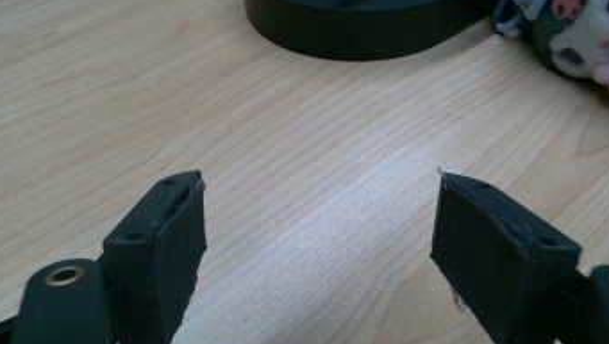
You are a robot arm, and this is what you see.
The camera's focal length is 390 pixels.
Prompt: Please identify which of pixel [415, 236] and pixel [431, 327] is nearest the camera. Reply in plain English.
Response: Pixel [431, 327].

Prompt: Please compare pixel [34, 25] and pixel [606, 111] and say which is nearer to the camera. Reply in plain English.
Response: Pixel [606, 111] is the nearer one.

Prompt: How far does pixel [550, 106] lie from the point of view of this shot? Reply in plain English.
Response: About 19.6 cm from the camera.

